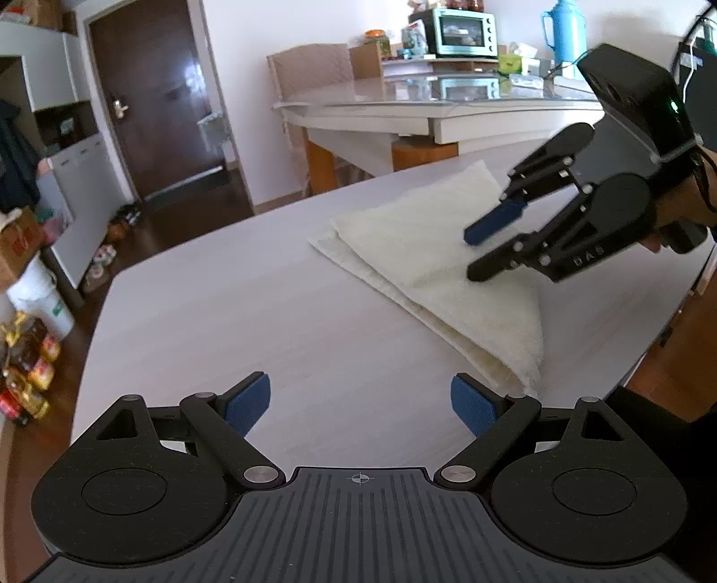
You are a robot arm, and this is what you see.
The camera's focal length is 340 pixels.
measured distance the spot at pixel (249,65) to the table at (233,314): 1749 mm
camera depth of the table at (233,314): 261 mm
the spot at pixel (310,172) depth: 1108 mm
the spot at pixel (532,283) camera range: 237 mm
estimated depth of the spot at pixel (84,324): 1393 mm
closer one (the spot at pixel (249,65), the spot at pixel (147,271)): the spot at pixel (147,271)
